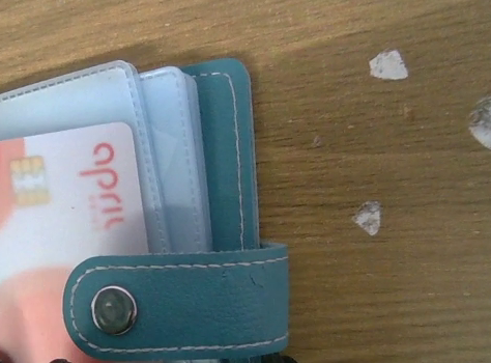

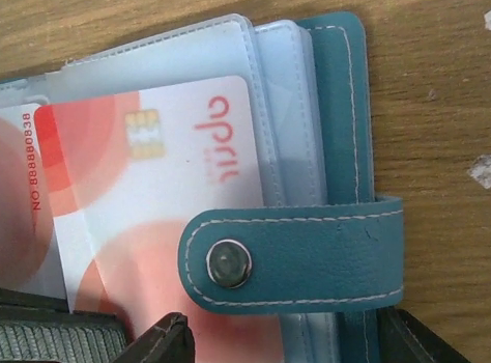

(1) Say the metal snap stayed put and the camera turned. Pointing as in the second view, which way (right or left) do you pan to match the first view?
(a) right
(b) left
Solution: a
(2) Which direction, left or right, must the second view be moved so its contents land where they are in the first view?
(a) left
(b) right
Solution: a
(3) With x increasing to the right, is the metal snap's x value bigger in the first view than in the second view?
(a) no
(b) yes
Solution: a
